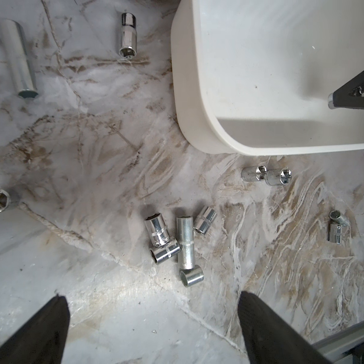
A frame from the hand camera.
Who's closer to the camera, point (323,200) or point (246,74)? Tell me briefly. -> Point (246,74), it seems.
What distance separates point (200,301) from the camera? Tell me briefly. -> Roughly 222 mm from the viewpoint.
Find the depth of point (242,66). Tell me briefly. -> About 252 mm.
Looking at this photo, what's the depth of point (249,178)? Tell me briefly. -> Estimated at 246 mm.
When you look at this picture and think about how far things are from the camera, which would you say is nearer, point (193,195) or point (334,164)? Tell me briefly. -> point (193,195)
